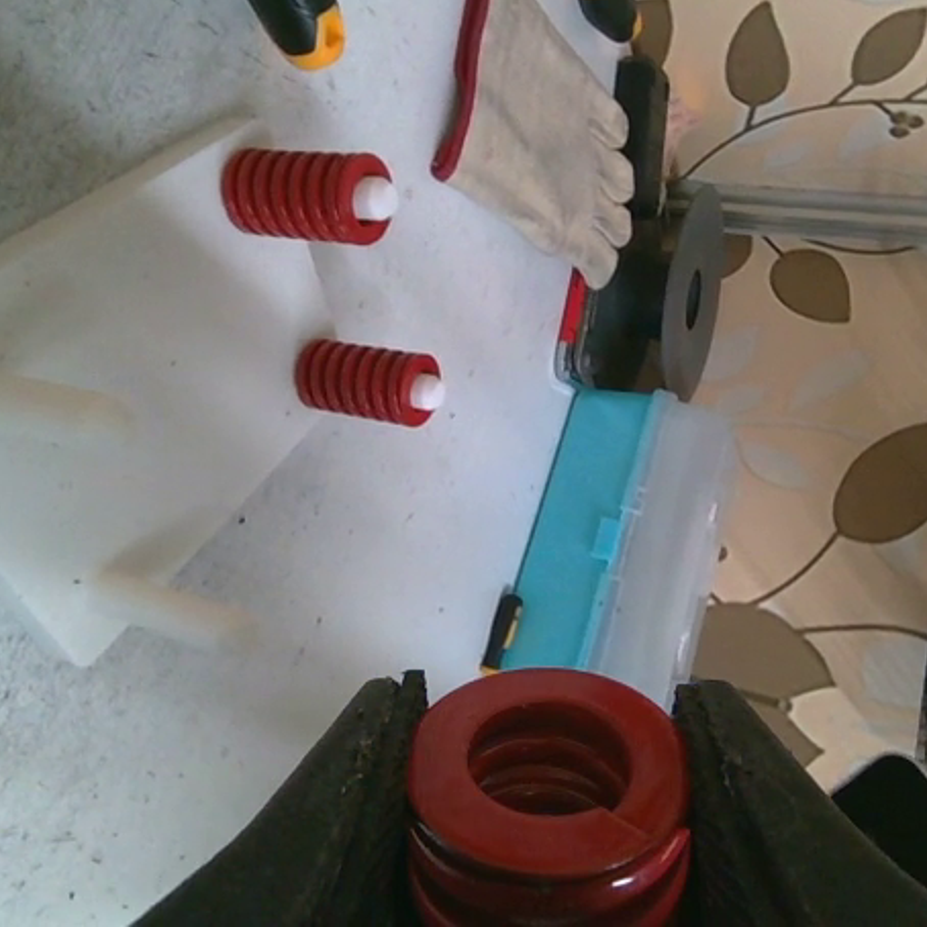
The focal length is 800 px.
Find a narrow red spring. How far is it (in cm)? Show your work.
Position in the image: (360, 380)
Opposite edges: (295, 372), (440, 393)
Size in the image = sqrt((440 - 295)^2 + (393 - 372)^2) = 147 px
Physical size: about 6.1 cm
Depth = focal length * physical size / size in the image = 800 * 6.1 / 147 = 33.2 cm
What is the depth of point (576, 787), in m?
0.092
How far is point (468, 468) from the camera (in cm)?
51.5
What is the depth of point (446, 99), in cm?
41.3
